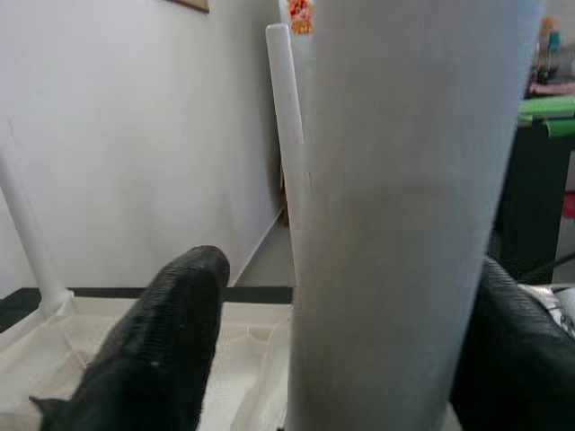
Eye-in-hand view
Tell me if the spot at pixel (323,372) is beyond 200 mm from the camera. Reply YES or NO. NO
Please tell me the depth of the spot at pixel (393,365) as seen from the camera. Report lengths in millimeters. ~63 mm
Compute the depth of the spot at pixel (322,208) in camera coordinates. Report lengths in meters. ~0.064 m
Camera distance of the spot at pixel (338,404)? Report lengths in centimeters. ~6.8 cm
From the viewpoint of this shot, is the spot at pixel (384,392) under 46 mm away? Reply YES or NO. NO
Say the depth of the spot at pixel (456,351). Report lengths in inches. ~2.6 in
